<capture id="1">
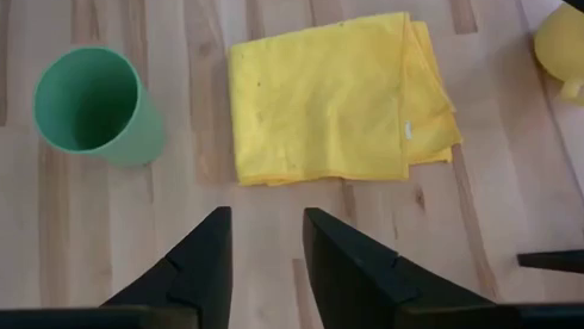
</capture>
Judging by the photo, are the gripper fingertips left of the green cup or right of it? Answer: Right
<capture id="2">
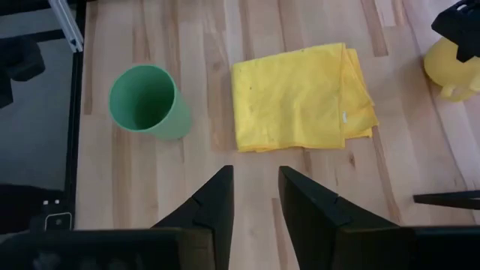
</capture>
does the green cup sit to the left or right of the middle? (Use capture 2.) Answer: Left
